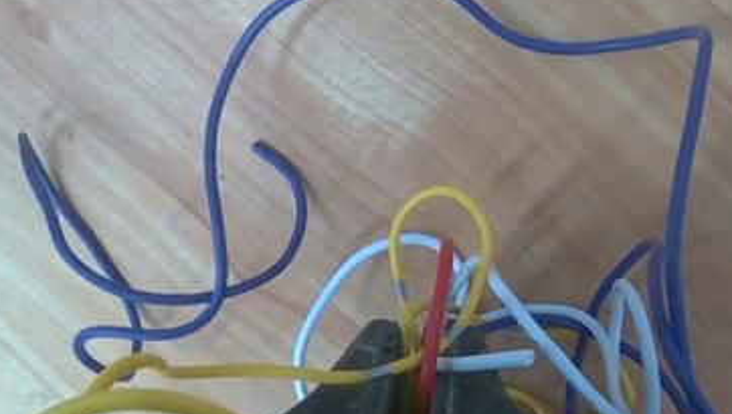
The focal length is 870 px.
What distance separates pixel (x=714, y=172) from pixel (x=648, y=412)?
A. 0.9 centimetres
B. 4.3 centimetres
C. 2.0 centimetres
B
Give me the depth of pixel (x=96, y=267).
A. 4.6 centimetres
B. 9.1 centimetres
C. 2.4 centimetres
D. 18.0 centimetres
D
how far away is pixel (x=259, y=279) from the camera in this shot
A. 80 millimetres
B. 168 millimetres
B
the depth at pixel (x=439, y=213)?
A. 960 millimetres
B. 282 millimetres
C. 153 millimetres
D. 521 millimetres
C
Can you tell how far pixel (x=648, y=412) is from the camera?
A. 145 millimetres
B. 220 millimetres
A
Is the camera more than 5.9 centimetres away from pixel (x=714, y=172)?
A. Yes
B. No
A
